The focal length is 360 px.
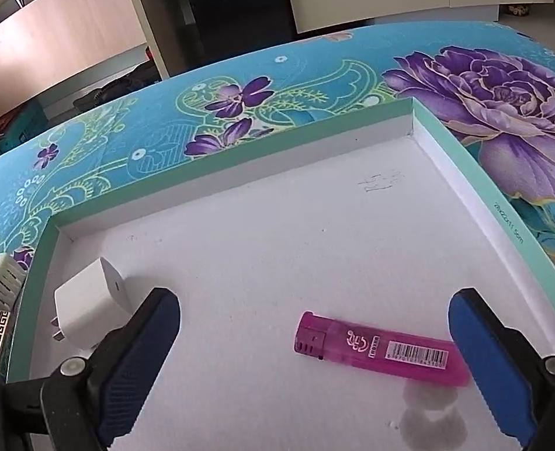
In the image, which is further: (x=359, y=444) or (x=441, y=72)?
(x=441, y=72)

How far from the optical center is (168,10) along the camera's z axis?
104.8cm

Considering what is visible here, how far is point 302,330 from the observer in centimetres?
15.9

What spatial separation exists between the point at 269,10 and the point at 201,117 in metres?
0.991

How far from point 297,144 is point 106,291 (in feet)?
0.500

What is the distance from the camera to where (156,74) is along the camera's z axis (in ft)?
3.873

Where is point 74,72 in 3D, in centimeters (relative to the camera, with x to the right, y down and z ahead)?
(-90.1, -63.2, 127.3)

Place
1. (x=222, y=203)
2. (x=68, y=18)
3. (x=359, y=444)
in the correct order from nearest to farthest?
(x=359, y=444), (x=222, y=203), (x=68, y=18)

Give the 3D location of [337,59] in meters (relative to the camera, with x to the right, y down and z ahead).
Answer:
(0.058, -0.165, 0.326)

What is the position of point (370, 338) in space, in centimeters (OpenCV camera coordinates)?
(3.9, 5.0, 14.7)

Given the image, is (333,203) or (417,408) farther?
(333,203)

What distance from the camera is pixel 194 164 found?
0.236 meters

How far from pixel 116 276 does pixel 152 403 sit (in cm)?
8.7

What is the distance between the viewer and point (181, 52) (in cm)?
115.4

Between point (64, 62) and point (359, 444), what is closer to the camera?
point (359, 444)

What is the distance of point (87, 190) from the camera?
0.984 feet

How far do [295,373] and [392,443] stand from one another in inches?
2.18

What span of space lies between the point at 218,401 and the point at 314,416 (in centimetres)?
4.7

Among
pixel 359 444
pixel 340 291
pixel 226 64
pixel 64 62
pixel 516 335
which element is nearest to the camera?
pixel 516 335

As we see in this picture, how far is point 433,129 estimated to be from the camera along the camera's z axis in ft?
0.678

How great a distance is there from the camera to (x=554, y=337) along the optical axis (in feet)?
0.411

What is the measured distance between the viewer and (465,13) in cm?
117.6

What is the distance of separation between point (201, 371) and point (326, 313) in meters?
0.071
